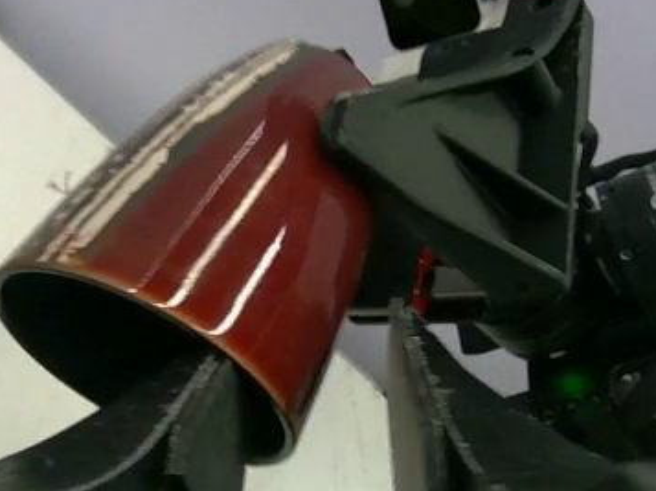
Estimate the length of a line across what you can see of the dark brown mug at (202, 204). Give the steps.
True size ≈ 7.7 cm
Opposite edges: (139, 377), (259, 49)
Size in pixels = √((259 - 139)² + (377 - 49)²) = 349 px
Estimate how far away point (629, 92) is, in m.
0.598
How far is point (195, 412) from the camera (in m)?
0.101
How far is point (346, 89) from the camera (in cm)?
16.3
